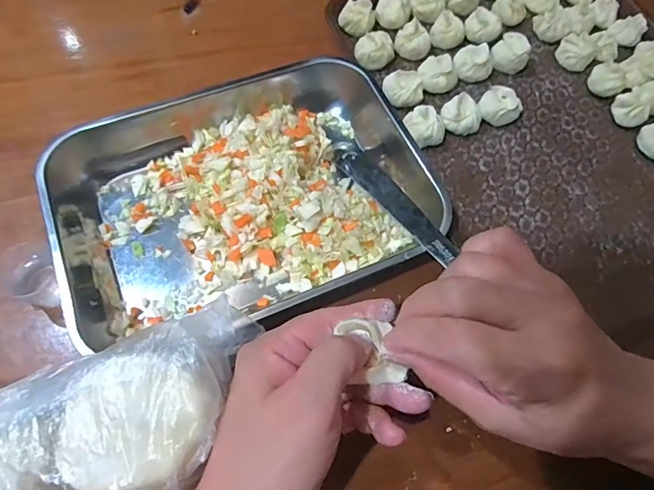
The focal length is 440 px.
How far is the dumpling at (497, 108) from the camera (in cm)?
37.4
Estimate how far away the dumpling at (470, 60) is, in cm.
39.1
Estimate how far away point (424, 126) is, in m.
0.349
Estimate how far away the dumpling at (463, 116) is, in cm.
36.8
